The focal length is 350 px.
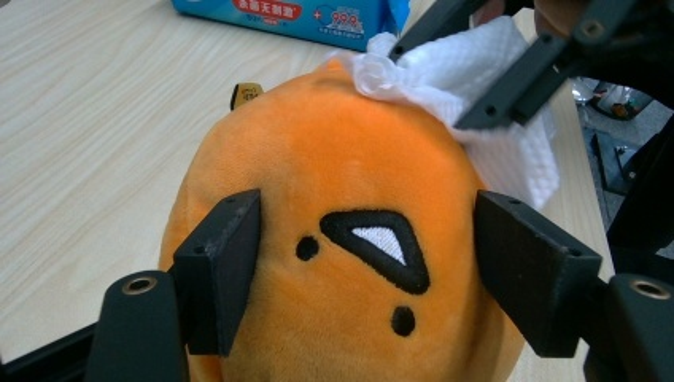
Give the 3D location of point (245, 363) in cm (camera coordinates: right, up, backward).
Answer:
(-2.1, -3.9, -7.9)

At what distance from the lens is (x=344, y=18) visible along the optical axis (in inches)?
10.93

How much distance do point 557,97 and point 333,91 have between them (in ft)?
0.868

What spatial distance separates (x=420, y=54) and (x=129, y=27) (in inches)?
11.31

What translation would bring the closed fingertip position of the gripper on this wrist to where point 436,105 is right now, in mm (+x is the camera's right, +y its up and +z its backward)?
(23, 30, -2)

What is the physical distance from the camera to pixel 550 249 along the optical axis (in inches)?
2.57

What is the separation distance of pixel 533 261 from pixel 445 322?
0.024 metres

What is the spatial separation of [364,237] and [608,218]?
1.307 meters

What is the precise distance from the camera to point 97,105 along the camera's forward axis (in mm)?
231

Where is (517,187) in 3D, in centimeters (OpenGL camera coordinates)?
(6.4, 0.2, -12.2)

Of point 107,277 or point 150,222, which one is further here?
point 150,222

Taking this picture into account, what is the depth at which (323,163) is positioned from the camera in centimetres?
8.9

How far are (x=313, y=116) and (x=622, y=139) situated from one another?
5.444 ft

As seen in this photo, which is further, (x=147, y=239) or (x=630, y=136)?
(x=630, y=136)

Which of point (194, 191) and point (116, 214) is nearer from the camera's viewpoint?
point (194, 191)

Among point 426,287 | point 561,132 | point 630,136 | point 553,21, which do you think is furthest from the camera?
point 630,136

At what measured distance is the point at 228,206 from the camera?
8.3 centimetres

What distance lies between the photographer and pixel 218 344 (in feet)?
0.216

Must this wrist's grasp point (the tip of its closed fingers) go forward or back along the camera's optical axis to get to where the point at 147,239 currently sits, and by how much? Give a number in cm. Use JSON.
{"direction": "forward", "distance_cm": 6.1}

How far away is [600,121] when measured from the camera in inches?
54.22

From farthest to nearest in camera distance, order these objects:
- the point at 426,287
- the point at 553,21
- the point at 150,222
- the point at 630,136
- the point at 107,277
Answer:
the point at 630,136, the point at 150,222, the point at 107,277, the point at 553,21, the point at 426,287

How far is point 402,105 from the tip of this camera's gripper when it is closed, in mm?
32

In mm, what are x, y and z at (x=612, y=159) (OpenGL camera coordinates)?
(986, 112, -1223)

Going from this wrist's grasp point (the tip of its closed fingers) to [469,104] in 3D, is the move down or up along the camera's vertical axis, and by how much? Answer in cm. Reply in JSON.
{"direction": "up", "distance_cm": 3.2}

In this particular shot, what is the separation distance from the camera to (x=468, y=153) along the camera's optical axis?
4.74 inches

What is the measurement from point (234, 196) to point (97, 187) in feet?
0.481

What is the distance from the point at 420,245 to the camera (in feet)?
0.273
